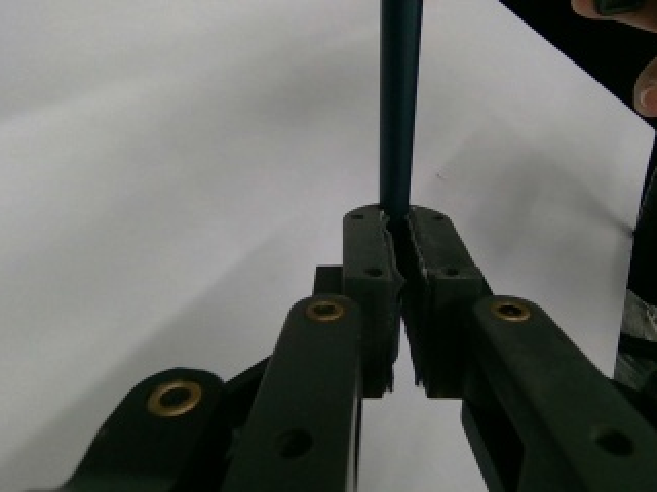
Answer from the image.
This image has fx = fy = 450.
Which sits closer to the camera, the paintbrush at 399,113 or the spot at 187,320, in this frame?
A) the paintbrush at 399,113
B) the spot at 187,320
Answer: A
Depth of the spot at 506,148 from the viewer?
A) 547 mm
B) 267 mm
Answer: B
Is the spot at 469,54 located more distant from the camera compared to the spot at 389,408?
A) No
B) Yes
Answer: B
